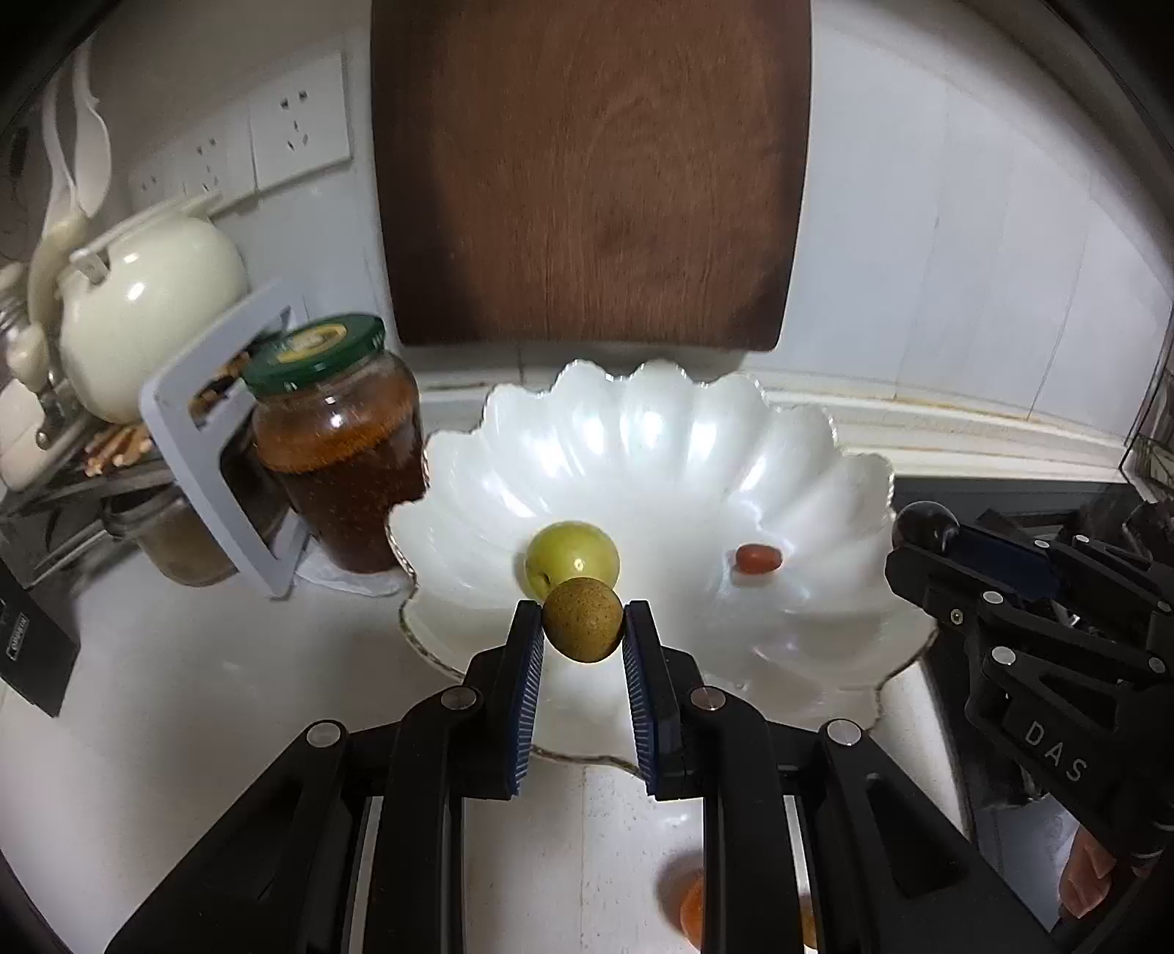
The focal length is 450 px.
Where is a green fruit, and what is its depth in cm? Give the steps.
Pixel: (564, 551)
Edges: (524, 566), (615, 549)
Size in the image = sqrt((615 - 524)**2 + (566 - 549)**2) = 93 px
Real size ~ 4.6 cm
Distance from the camera = focal length * real size / size in the image = 450 * 4.6 / 93 = 22.3 cm
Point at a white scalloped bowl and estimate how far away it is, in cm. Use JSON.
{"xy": [687, 472], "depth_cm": 32.2}
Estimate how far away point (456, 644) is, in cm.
17.7
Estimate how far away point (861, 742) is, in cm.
6.1
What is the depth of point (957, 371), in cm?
31.8
